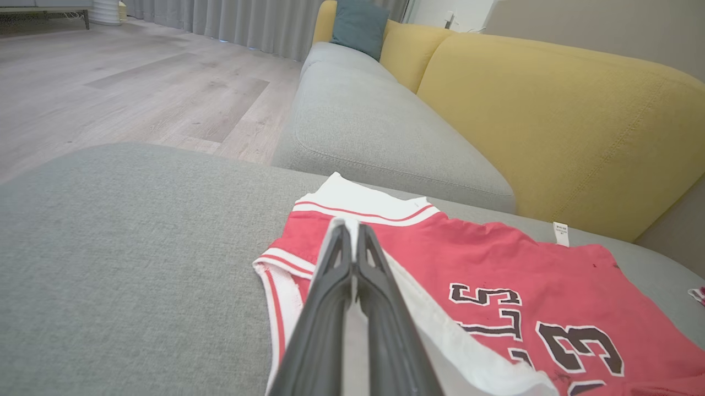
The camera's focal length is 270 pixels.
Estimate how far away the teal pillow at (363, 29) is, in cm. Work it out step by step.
Actual size ≈ 43.6 cm
Edges: (334, 23), (383, 33)
Size in pixels = sqrt((383 - 334)^2 + (33 - 23)^2) = 50 px
Depth = focal length * actual size / size in pixels = 270 * 43.6 / 50 = 235.4 cm
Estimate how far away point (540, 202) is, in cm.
63.0
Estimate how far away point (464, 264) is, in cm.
26.0
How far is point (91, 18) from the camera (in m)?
2.154
